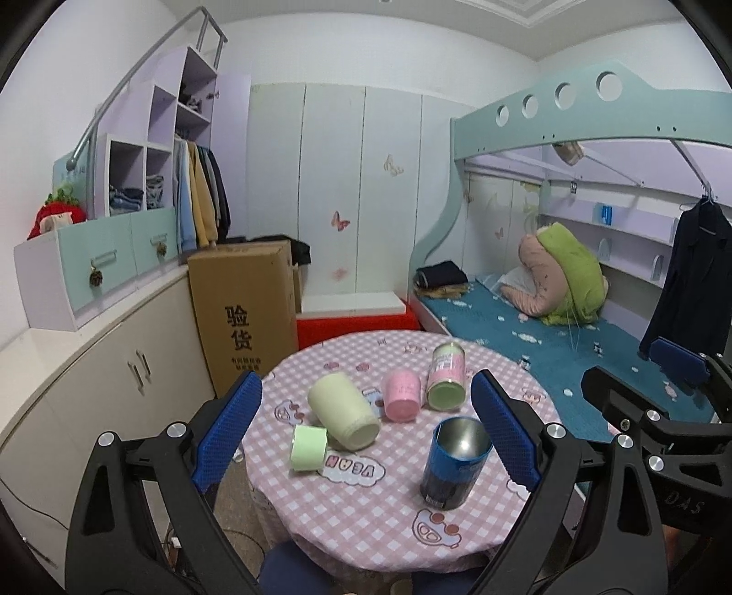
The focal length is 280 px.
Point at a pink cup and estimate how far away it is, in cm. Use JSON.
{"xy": [401, 402], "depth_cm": 40.6}
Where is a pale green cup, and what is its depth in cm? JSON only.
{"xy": [343, 416], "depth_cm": 35.4}
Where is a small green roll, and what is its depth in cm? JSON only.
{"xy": [309, 447], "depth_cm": 30.7}
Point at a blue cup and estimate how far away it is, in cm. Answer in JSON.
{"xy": [455, 462], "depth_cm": 22.7}
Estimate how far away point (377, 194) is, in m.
1.785
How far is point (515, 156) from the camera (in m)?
1.418
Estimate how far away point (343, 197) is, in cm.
175.7
